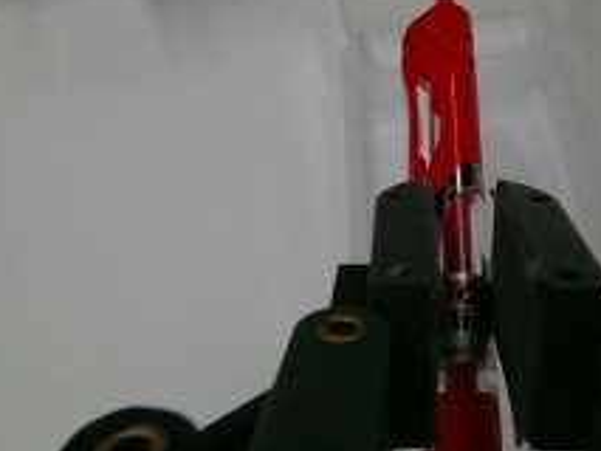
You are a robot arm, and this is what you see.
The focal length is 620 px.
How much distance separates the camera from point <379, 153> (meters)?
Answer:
0.208 m
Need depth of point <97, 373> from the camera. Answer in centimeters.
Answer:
19.2 cm
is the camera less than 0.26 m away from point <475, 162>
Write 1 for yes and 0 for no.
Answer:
1
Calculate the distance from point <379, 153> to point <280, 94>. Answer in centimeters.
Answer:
4.9 cm
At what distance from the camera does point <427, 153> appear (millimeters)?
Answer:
114 mm
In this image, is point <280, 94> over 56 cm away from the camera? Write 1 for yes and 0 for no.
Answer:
0
